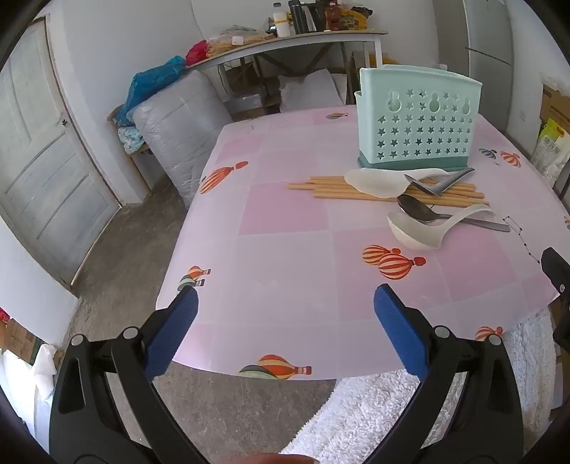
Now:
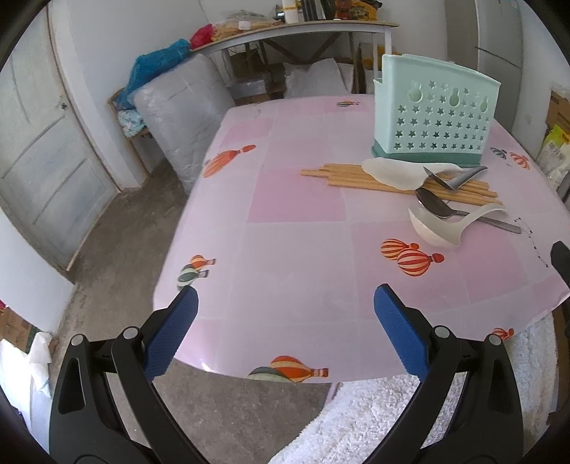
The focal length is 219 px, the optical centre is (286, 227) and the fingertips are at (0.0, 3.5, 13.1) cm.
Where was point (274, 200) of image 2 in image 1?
[264, 213]
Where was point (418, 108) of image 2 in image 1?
[398, 117]
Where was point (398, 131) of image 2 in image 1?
[380, 142]
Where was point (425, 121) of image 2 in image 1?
[406, 129]
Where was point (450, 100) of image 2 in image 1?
[430, 106]
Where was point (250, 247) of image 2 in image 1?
[241, 257]
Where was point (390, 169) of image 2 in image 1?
[372, 178]
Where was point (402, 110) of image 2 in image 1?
[382, 120]
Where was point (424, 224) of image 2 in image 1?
[401, 230]
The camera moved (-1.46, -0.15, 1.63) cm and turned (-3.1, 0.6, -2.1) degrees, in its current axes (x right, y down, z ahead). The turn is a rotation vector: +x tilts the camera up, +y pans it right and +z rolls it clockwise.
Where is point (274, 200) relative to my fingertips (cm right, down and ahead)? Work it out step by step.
In image 1: (264, 213)
Lens distortion: small
With the camera's turn undone = (264, 213) rotated by (3.1, -0.6, 2.1) degrees = (262, 200)
Disparity in x = 262 - 274 = -12 px
Pixels from centre = 262 - 286 = -24 px
Depth = (focal length * move right - pixels from centre * move ahead) / disparity = (219 * (-1.46) - (-24) * 1.63) / (-12) = (-319.74 - (-39.12)) / (-12) = -280.62 / (-12) = 23.4 cm
Right of the camera = (x - centre x) * depth / focal length = (274 - 286) * 23.4 / 219 = -1.3 cm
Down from the camera = (y - centre y) * depth / focal length = (200 - 227) * 23.4 / 219 = -2.9 cm
Offset = (right, down, depth) - fingertips = (-1.3, -2.9, 23.4) - (0.0, 3.5, 13.1) = (-1.3, -6.4, 10.3) cm
Is that point where the fingertips would close? no
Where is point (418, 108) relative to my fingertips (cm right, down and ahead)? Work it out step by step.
In image 1: (398, 117)
Lens distortion: too large to triangulate
Depth by eye ~ 18.2 cm
Right of the camera ~ 14.5 cm
Down from the camera ~ -13.0 cm
Offset = (right, down, depth) - fingertips = (14.5, -13.0, 18.2) - (0.0, 3.5, 13.1) = (14.5, -16.5, 5.1) cm
Is that point where the fingertips would close? no
